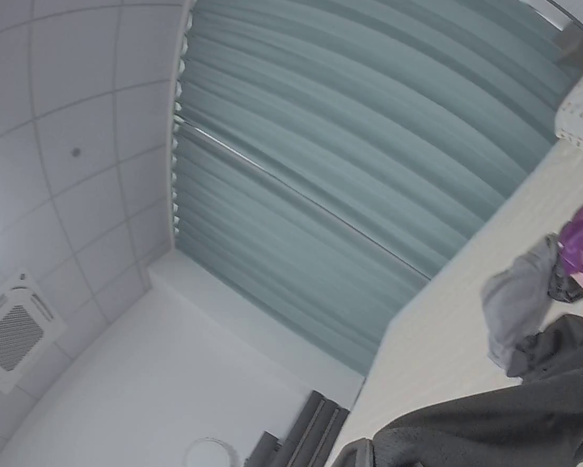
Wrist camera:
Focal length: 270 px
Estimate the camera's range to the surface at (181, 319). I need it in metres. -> Around 3.227 m.
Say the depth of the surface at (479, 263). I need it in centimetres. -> Around 92.0 cm.
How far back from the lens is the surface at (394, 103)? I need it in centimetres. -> Around 146.4 cm.
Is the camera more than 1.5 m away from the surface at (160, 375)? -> Yes.
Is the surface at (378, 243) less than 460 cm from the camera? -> Yes.
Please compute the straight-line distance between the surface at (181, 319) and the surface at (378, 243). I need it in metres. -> Around 2.546 m.
